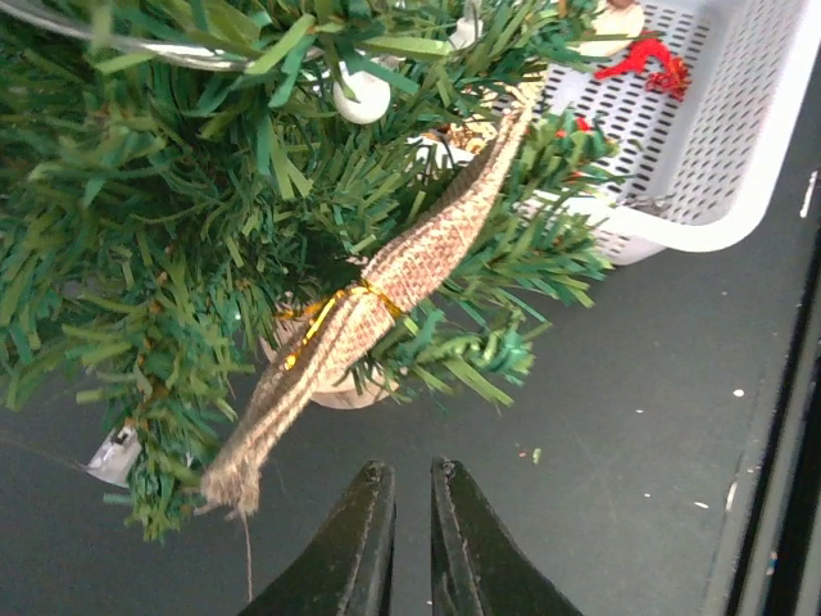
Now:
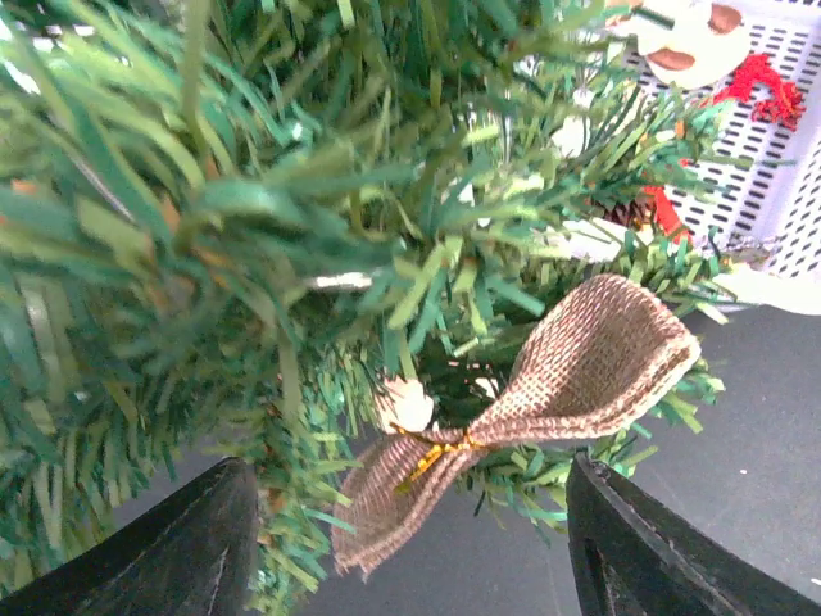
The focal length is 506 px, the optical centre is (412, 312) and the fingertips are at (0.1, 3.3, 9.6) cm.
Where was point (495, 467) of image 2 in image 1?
[390, 351]
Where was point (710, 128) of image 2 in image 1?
[589, 6]
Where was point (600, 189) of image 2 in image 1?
[488, 75]
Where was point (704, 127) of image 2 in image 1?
[584, 4]
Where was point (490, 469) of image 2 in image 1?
[385, 354]
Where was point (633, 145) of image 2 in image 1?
[519, 25]
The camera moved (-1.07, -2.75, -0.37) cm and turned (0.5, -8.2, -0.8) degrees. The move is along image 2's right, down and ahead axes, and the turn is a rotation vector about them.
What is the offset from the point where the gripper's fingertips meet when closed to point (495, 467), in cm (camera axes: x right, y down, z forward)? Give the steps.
Match in image 1: (390, 351)
Lens distortion: small
Without the rotation = (390, 351) rotated by (-0.5, 8.2, 0.8) degrees = (462, 356)
Shift in y = 356 - 467 = -111 px
Pixels from centre = 356 - 312 = 44 px
Depth = (focal length · move down - pixels from centre · move ahead) / shift = (506 · (-2.75) - 44 · (-0.37)) / (-111) = (-1391.5 - (-16.28)) / (-111) = -1375.22 / (-111) = 12.4 cm
Right of the camera = (x - centre x) · depth / focal length = (495 - 412) · 12.4 / 506 = 2.0 cm
Down from the camera = (y - centre y) · depth / focal length = (467 - 312) · 12.4 / 506 = 3.8 cm
Offset = (right, down, depth) - fingertips = (2.0, 3.8, 12.4) - (0.1, 3.3, 9.6) = (1.9, 0.5, 2.8) cm
Would closing now pinch that exact spot? no
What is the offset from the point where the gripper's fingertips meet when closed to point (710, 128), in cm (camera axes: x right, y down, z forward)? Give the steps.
Match in image 1: (589, 6)
Lens distortion: small
Without the rotation = (589, 6) rotated by (-0.5, 8.2, 0.8) degrees = (679, -4)
Shift in y = -4 - 128 = -132 px
Pixels from centre = -4 - 312 = -316 px
Depth = (focal length · move down - pixels from centre · move ahead) / shift = (506 · (-2.75) - (-316) · (-0.37)) / (-132) = (-1391.5 - 116.92) / (-132) = -1508.42 / (-132) = 11.4 cm
Right of the camera = (x - centre x) · depth / focal length = (710 - 412) · 11.4 / 506 = 6.7 cm
Down from the camera = (y - centre y) · depth / focal length = (128 - 312) · 11.4 / 506 = -4.1 cm
Offset = (right, down, depth) - fingertips = (6.7, -4.1, 11.4) - (0.1, 3.3, 9.6) = (6.6, -7.4, 1.8) cm
Would closing now pinch that exact spot? no
